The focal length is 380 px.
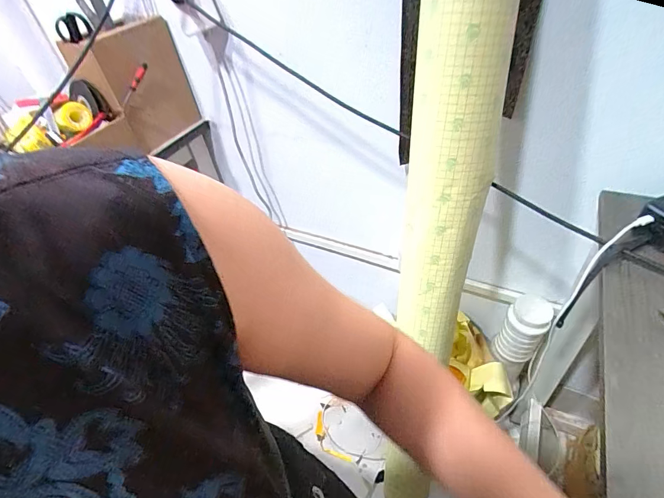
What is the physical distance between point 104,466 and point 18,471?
2.9 cm

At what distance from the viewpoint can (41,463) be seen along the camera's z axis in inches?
5.24

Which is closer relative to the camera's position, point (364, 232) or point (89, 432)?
point (89, 432)

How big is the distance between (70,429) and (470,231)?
0.49 meters

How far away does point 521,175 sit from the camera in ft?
2.12

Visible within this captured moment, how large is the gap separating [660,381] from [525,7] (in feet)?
1.54

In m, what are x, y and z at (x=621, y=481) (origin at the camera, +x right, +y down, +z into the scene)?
(0.244, 0.196, 0.317)

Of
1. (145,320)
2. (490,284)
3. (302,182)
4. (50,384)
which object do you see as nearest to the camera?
(50,384)

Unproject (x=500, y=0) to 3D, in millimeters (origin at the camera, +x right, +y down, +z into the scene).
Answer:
(177, -260, 392)

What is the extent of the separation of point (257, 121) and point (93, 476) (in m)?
0.82

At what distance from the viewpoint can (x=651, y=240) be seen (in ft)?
1.60

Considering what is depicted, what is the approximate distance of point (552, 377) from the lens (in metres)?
0.81

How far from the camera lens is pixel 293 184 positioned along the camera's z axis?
37.60 inches

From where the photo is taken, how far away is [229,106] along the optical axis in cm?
86.3

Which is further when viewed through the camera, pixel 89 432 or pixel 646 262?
pixel 646 262

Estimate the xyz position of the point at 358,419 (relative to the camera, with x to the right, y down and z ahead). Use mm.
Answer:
(76, 483, 1067)

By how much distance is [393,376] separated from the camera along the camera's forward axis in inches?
12.52

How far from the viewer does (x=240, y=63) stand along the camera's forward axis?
783 mm

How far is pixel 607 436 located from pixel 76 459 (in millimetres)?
406

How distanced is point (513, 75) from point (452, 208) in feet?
0.74

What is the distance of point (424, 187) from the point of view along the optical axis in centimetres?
50.9

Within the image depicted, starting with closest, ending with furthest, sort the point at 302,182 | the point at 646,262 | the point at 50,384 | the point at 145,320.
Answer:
the point at 50,384
the point at 145,320
the point at 646,262
the point at 302,182

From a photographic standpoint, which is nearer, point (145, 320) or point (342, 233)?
point (145, 320)
